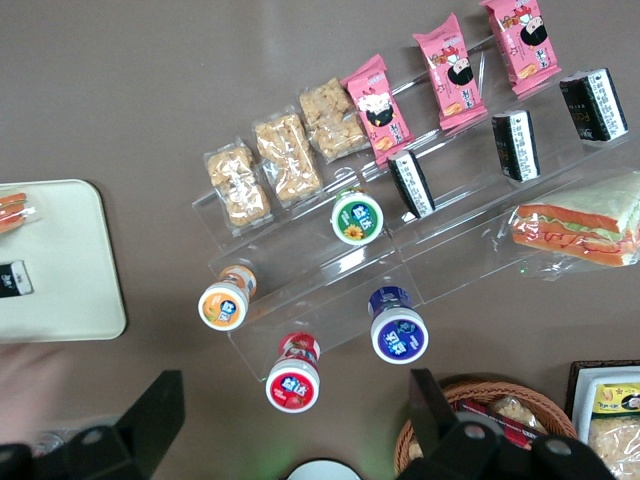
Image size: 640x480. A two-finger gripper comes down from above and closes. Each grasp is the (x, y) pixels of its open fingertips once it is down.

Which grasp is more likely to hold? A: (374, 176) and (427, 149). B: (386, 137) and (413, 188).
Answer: A

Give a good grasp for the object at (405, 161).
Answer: [[389, 193], [429, 173]]

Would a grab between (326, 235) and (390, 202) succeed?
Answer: Yes

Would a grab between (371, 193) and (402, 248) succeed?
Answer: No

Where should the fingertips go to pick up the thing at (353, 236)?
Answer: [[324, 223], [388, 207]]

